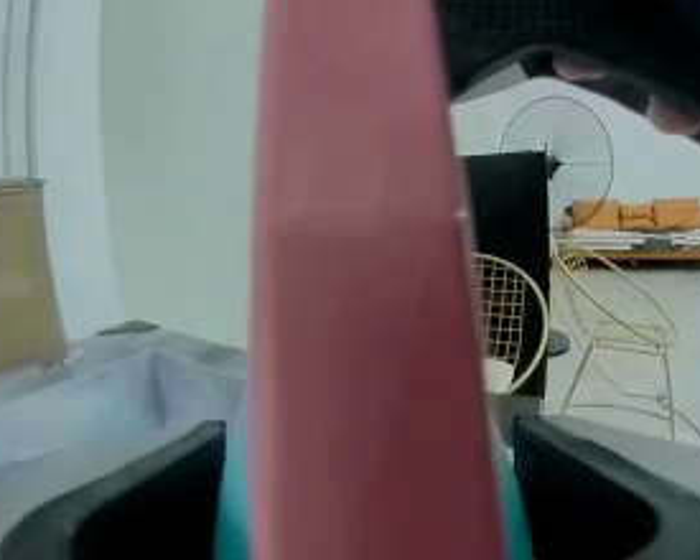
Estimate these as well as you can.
What's the as-the-crow-flies distance from the surface at (54, 352) to the surface at (95, 215)? Tell me briefly. ~19.1 centimetres
At what distance from the camera does the surface at (622, 421) appear? Tell me briefly. Depth: 139.6 centimetres.
Quick one: the surface at (663, 238) or the surface at (54, 352), which is farther out from the camera? Tell me briefly. The surface at (663, 238), it's more distant.
Need depth of the surface at (530, 357) from the camera. Tell me briefly. About 117.7 centimetres from the camera.
So how far is the surface at (530, 357) from the surface at (622, 421)? Tell me briefly. I'd say 71.0 centimetres.
